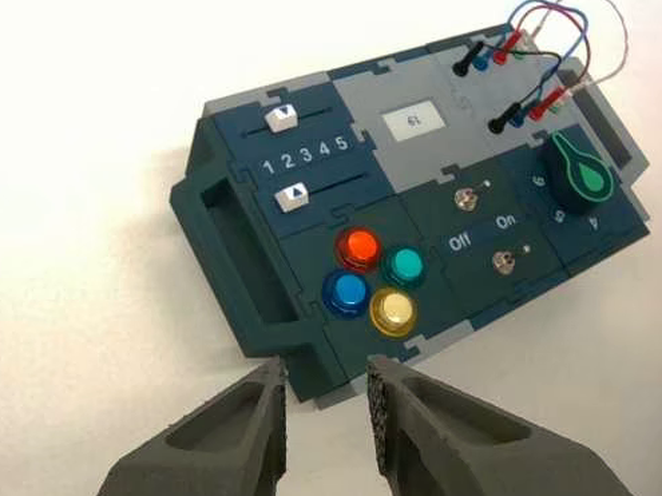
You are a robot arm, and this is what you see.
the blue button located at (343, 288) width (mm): 29
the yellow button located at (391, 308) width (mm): 28
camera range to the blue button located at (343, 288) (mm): 365
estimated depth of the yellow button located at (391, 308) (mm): 369
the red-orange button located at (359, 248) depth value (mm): 378
